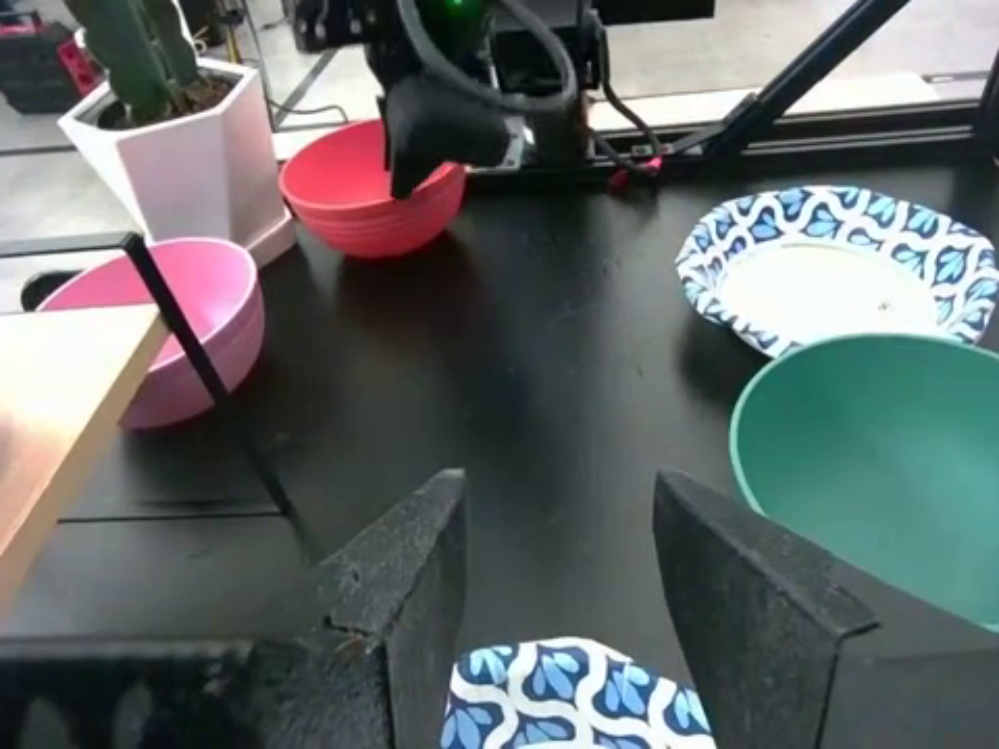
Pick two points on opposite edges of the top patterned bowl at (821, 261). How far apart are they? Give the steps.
Physical size ≈ 18.4 cm
Edge pixels: (682, 279), (993, 256)
Apparent size = √((993 - 682)² + (279 - 256)²) = 312 px
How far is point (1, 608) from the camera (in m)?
0.199
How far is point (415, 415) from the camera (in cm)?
43.1
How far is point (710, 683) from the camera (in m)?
0.083
